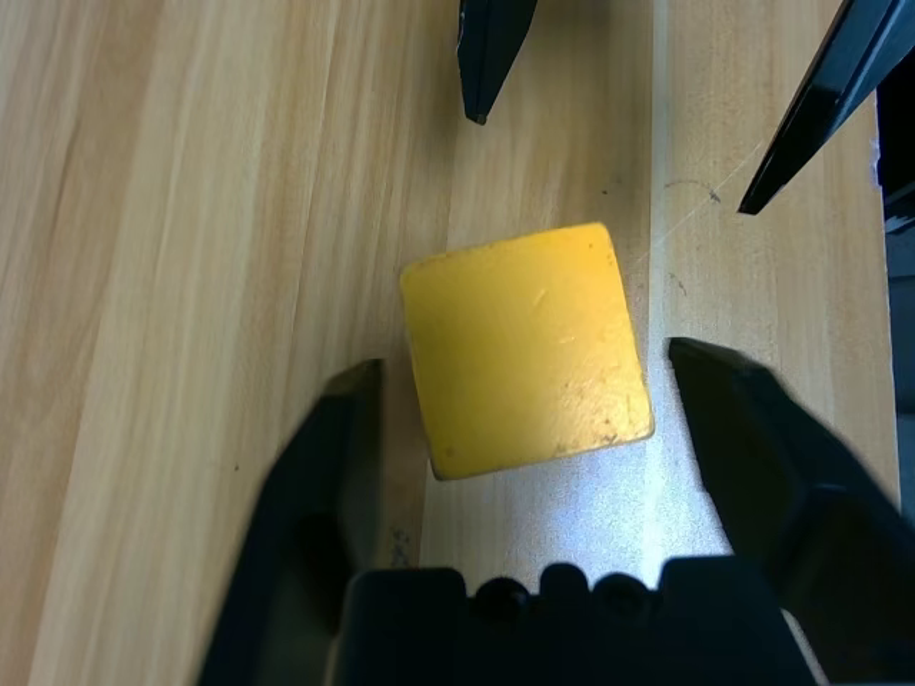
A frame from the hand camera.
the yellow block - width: 4.3 cm.
